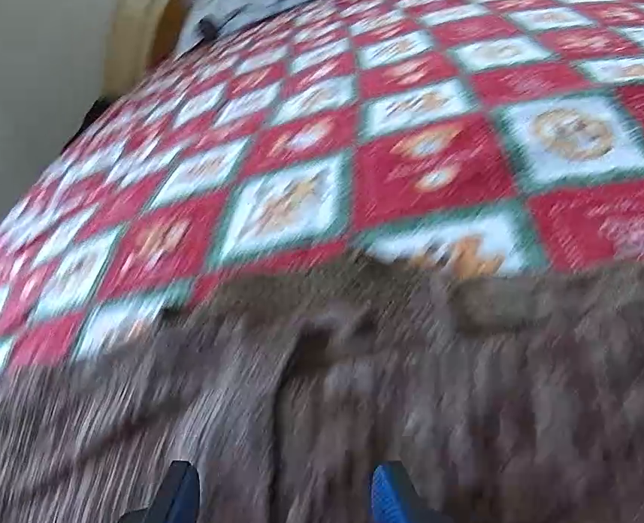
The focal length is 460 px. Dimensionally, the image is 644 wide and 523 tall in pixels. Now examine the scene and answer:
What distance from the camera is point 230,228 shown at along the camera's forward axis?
0.30 m

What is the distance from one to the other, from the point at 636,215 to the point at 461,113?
15.4 cm

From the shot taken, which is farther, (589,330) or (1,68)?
(1,68)

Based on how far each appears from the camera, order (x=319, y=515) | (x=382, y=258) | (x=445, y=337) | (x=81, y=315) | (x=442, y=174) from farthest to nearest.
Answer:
(x=81, y=315) → (x=442, y=174) → (x=382, y=258) → (x=445, y=337) → (x=319, y=515)

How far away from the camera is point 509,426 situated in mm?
119

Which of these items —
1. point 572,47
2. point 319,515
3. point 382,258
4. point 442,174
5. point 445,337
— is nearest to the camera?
point 319,515

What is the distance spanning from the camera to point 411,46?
0.47 metres

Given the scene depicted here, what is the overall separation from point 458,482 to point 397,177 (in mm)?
188

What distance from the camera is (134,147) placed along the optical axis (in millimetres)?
649

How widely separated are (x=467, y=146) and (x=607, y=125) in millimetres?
95

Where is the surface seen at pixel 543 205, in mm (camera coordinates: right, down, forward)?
(108, -31, 208)

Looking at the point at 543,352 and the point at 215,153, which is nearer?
the point at 543,352

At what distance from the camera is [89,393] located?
0.673ft

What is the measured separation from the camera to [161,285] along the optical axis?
278 millimetres

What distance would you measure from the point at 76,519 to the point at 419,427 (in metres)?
0.15

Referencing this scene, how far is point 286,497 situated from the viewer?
0.421 feet

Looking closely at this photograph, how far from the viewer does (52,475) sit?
17.9 centimetres

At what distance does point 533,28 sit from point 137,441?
51.3 cm

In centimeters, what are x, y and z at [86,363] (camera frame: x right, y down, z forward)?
(-12.8, 5.2, 22.3)

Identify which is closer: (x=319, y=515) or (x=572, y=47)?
(x=319, y=515)

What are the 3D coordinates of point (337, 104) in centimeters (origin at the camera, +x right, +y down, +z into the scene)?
(1.5, -14.3, 40.2)

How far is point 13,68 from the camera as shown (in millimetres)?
1592

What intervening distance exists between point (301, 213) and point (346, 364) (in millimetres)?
130
